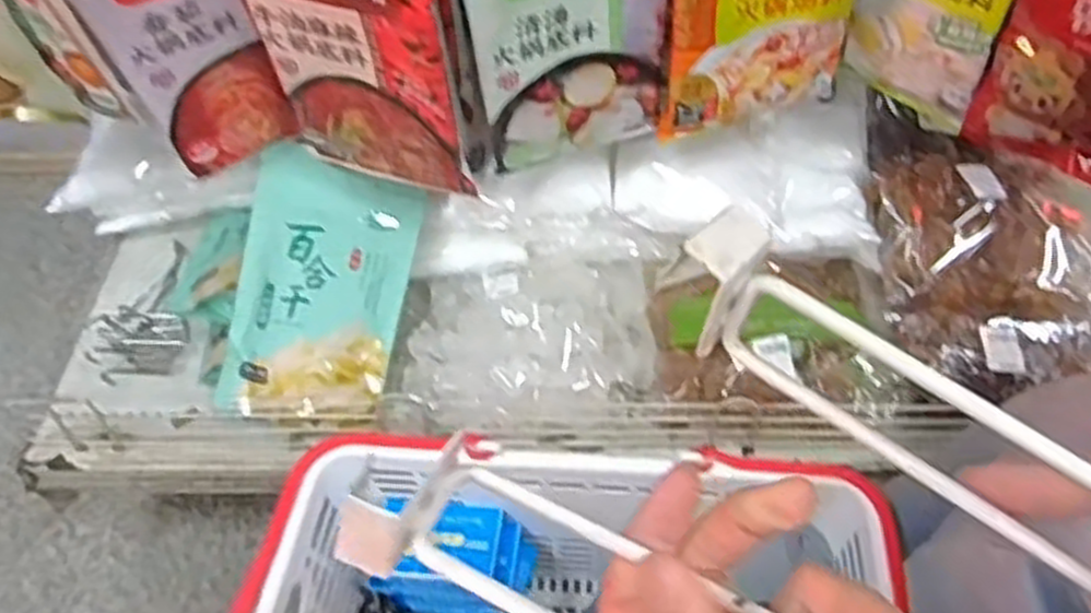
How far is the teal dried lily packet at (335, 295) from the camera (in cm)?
71.7
